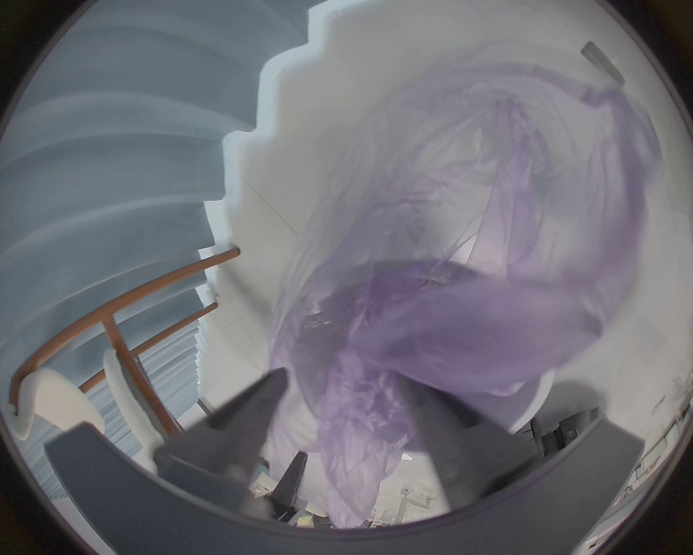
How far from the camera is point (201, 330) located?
89.0 cm

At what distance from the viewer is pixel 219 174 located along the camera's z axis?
378mm

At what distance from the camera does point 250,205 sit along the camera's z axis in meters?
0.440

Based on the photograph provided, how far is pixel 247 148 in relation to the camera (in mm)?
380

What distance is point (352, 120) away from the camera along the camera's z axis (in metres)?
0.276

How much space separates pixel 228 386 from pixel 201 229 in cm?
120.9

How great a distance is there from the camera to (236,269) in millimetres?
560

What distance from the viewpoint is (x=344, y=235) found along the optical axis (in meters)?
0.372

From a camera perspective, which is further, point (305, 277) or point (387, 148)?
point (305, 277)

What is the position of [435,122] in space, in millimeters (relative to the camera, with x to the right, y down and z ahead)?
(145, -250, 229)

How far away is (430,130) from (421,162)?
5.5cm

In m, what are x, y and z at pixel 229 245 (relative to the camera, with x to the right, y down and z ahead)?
(-0.370, -0.102, 0.533)

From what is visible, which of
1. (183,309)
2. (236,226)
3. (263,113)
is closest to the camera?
(263,113)

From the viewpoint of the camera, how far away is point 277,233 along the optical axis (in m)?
0.439

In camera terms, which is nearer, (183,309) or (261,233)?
(261,233)

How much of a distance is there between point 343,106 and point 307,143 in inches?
4.04

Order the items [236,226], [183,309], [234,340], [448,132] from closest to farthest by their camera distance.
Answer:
[448,132] → [236,226] → [183,309] → [234,340]

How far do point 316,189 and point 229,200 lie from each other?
0.300m

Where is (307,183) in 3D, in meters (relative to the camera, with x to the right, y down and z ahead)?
(-0.079, -0.196, 0.359)

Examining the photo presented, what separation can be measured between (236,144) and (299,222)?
0.296 metres

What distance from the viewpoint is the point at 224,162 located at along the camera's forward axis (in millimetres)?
418

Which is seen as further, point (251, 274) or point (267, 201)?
point (251, 274)

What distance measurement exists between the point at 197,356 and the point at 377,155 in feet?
5.648
